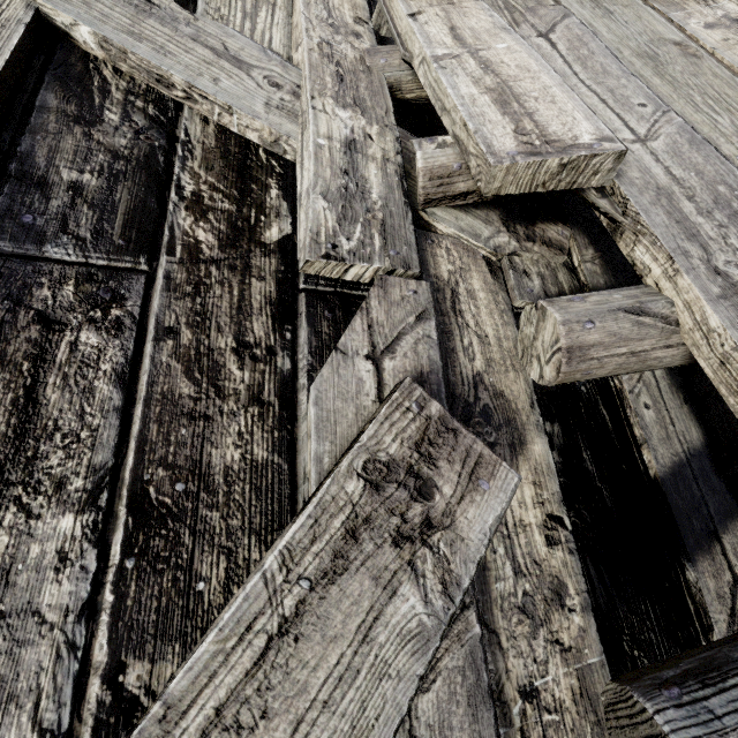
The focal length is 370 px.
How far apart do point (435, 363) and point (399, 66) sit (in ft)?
7.04

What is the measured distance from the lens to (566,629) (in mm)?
1458

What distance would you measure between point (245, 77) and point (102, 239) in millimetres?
1203

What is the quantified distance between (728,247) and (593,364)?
2.27 feet

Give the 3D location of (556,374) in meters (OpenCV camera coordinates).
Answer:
(0.73, 0.02, 1.43)

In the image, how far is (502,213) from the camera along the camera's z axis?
2.27 metres

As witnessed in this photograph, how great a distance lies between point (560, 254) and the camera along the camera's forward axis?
232cm

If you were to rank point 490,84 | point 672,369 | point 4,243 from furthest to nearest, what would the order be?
point 672,369 > point 490,84 > point 4,243

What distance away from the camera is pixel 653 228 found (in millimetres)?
1476

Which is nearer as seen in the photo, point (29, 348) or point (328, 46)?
point (29, 348)

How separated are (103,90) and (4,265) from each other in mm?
1079

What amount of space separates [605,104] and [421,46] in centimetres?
106

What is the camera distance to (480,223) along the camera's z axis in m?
2.18

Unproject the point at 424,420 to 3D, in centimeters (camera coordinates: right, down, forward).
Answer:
(20, 18, 131)

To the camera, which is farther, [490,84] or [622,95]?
[622,95]

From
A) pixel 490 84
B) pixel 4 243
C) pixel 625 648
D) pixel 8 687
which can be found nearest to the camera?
pixel 8 687

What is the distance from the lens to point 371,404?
142 cm

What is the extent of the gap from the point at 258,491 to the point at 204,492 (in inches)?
7.1

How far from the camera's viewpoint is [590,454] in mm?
1867

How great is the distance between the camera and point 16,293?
4.36 ft

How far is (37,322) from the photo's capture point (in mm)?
1313

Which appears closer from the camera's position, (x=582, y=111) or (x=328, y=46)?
(x=582, y=111)

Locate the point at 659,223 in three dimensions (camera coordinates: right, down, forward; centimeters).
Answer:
(117, -59, 149)
